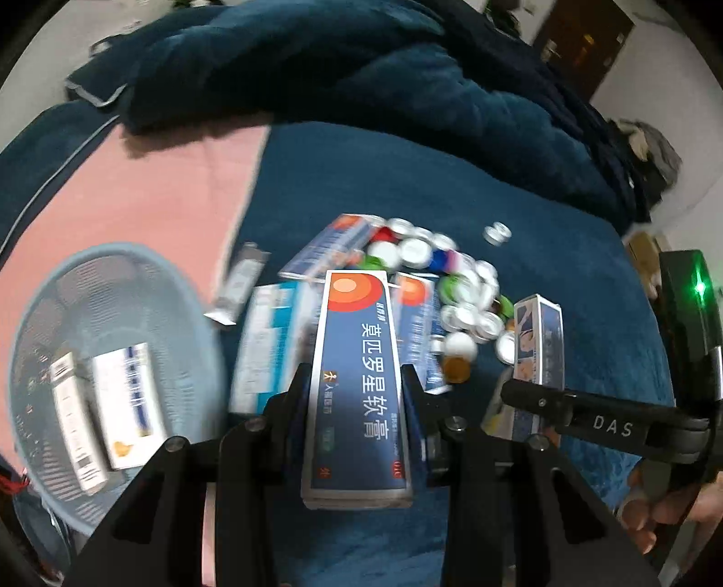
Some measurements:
<question>the camera and pixel 386,443 more than 0.05 metres apart? Return JSON.</question>
<answer>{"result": true}</answer>
<question>How much distance separates the camera from pixel 239,347? Give it in m. Return JSON.</question>
<answer>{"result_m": 0.252}</answer>
<question>From the camera, how far is pixel 352,379? Give it in m. Return JSON.</question>
<answer>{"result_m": 0.113}</answer>
<question>From the camera, how far is pixel 389,68? Give it in m. Return JSON.</question>
<answer>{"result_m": 0.421}</answer>
<question>How far is pixel 271,227 from me, looking through this camera? Give it in m. Return JSON.</question>
<answer>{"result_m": 0.344}</answer>
<question>how far between pixel 399,478 and pixel 283,385
Give it in m. Return JSON.</question>
<answer>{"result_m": 0.142}</answer>
<question>Which object lies further away from the lens, pixel 283,385 or pixel 399,478? Return JSON.</question>
<answer>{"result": "pixel 283,385"}</answer>
